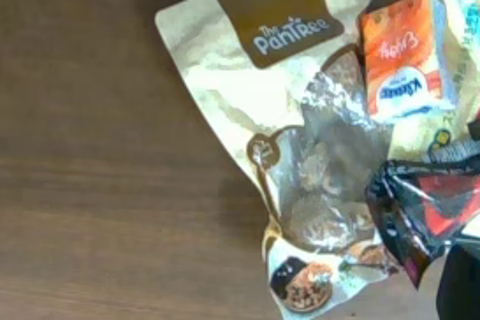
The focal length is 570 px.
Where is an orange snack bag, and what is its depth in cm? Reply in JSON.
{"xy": [410, 80], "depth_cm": 35.0}
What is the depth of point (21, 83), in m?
0.397
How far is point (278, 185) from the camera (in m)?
0.365
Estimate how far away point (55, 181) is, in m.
0.391
